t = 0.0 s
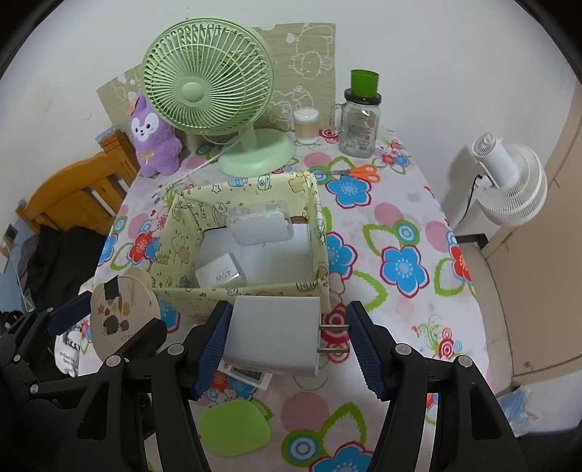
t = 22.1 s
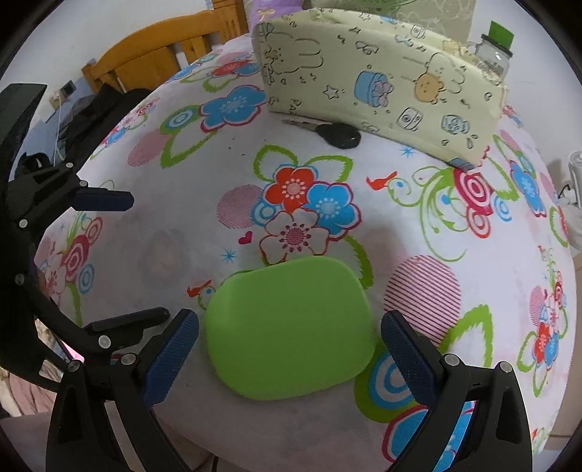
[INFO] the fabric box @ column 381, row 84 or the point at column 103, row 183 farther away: point at column 103, row 183
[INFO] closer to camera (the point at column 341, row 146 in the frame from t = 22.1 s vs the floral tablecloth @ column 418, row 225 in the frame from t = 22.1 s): floral tablecloth @ column 418, row 225 in the frame from t = 22.1 s
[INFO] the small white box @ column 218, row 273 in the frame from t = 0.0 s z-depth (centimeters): 28
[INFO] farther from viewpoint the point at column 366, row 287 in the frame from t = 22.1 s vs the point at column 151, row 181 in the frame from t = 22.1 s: point at column 151, row 181 in the frame from t = 22.1 s
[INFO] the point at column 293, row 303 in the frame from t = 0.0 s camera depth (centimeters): 10
